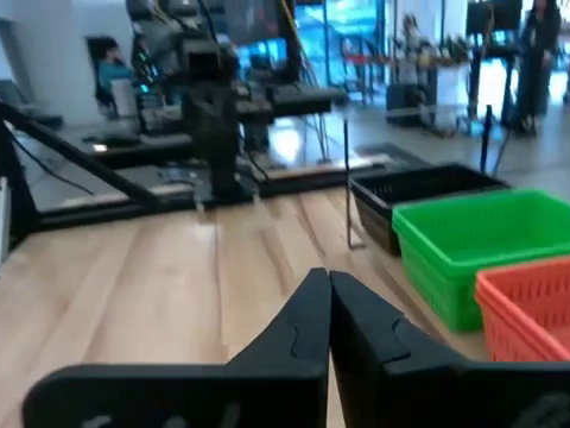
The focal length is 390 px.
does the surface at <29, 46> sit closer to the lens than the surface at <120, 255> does No
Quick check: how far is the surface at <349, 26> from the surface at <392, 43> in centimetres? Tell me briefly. Around 51.1 centimetres.
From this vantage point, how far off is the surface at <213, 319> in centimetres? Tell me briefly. Maybe 42.2 centimetres.
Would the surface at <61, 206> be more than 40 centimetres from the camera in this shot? Yes
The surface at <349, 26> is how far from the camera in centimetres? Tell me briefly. Roughly 427.3 centimetres.
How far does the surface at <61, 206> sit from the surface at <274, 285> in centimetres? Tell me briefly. Close to 55.6 centimetres.
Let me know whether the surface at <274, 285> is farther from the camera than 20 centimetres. Yes
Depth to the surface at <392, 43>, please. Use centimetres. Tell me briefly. That's 425.9 centimetres.
